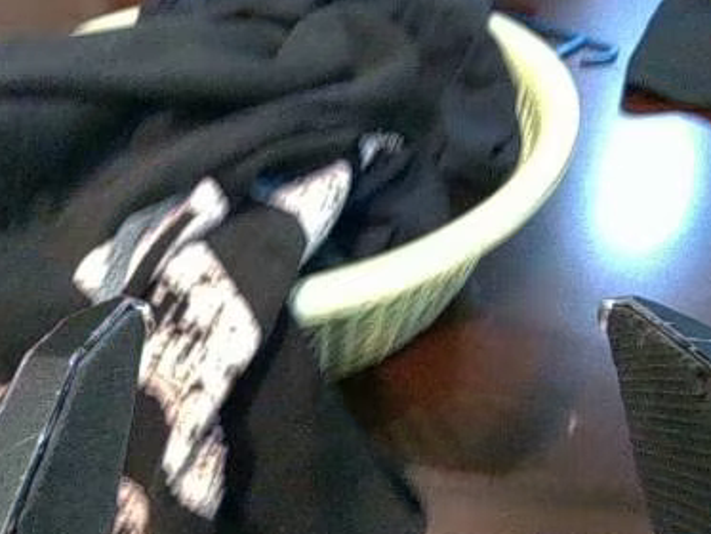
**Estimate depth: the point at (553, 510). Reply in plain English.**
I'd say 283 mm.

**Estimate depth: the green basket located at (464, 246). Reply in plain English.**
I'd say 253 mm.

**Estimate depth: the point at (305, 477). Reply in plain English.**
I'd say 224 mm.

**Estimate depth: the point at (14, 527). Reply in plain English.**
I'd say 68 mm.

